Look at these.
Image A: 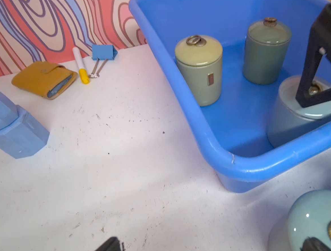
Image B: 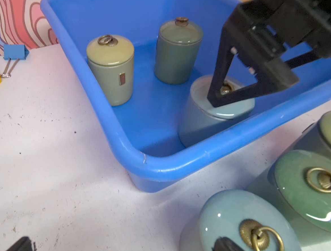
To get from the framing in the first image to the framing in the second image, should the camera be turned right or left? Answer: Right.
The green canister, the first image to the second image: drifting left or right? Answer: Left.
